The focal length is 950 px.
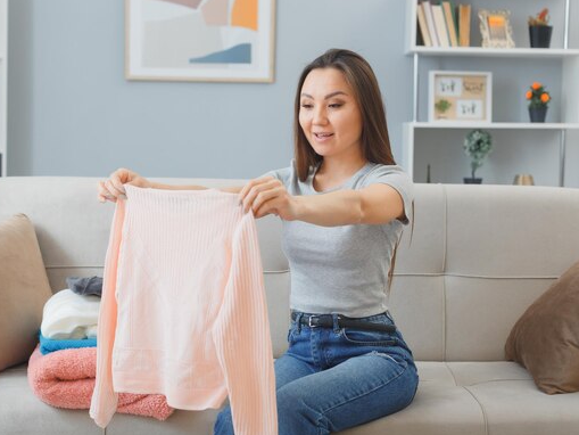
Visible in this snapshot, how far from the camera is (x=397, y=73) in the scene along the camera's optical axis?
431 cm

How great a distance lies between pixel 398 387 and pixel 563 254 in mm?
820

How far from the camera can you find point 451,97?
13.9 feet

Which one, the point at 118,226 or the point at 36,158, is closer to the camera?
the point at 118,226

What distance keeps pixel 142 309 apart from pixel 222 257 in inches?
8.1

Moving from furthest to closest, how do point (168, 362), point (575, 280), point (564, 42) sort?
point (564, 42) → point (575, 280) → point (168, 362)

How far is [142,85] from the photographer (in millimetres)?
4309

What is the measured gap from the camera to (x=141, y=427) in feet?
6.85

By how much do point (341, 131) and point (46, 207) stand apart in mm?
937

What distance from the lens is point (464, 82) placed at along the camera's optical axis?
4225 millimetres

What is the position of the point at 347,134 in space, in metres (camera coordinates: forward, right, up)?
(2.12, 0.13, 0.18)

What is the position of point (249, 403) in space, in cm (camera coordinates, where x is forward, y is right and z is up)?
(179, -7, -35)

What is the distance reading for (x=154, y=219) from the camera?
1869 millimetres

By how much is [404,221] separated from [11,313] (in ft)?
3.23

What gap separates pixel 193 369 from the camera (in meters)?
1.83

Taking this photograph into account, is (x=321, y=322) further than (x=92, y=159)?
No

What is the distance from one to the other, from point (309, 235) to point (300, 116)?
0.28m

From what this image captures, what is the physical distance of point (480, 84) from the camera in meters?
4.23

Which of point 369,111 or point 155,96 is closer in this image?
point 369,111

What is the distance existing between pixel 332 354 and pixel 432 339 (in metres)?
0.58

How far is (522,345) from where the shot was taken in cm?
242

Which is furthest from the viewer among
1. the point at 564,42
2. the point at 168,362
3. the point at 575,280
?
the point at 564,42

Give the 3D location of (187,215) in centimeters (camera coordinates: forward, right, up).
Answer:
(184, -20, 0)
